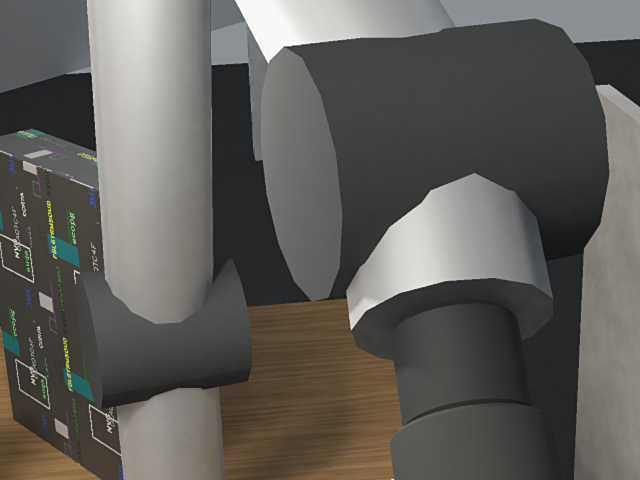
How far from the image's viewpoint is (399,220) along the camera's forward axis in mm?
445

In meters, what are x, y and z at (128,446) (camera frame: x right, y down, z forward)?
(-0.136, 0.146, 0.907)

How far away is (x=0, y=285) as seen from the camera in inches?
44.03

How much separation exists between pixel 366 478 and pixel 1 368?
42.0 cm

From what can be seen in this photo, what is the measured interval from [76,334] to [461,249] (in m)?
0.653

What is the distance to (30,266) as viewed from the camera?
1065 millimetres

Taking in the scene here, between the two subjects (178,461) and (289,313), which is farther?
(289,313)

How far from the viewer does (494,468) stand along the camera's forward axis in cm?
40.7

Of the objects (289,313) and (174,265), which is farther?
(289,313)

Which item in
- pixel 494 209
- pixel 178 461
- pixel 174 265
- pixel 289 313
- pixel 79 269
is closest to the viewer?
pixel 494 209

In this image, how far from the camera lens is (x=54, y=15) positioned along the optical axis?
541.2 cm

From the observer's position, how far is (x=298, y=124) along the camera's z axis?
468 millimetres

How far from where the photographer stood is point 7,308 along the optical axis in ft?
3.676

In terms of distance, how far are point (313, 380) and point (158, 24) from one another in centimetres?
56.1

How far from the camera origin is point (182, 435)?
0.892 metres

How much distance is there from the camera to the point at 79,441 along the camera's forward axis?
3.560ft

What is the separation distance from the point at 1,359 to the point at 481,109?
93.8 centimetres

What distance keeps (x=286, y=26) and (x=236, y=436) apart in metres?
0.684

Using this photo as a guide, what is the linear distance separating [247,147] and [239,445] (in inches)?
132.03

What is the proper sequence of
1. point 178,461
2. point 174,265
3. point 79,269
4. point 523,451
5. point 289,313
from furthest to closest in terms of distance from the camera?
point 289,313 → point 79,269 → point 178,461 → point 174,265 → point 523,451

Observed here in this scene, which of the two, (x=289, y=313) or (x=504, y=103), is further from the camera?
(x=289, y=313)

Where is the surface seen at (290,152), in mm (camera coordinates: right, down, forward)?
(-11, -33, 483)

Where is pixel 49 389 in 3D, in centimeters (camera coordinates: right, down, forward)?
(-23.2, 12.8, 110.1)
